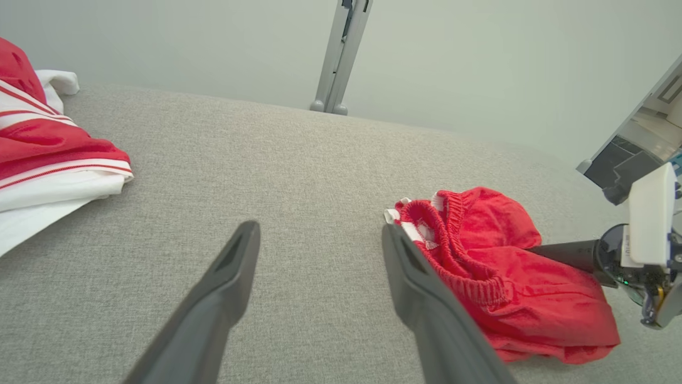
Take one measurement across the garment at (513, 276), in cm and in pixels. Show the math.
True span ≈ 17.0 cm
Opposite edges: (441, 190), (584, 362)
Span in the image = √((584 − 441)² + (362 − 190)²) = 224 px
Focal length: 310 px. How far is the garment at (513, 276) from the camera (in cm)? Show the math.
Distance = focal length × true span / span in the image = 310 × 17.0 / 224 = 23.5 cm
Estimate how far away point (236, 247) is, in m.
0.09
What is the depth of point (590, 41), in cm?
79.4
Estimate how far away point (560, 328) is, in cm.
20.7
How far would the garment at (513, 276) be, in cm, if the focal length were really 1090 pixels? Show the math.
Distance = focal length × true span / span in the image = 1090 × 17.0 / 224 = 82.7 cm
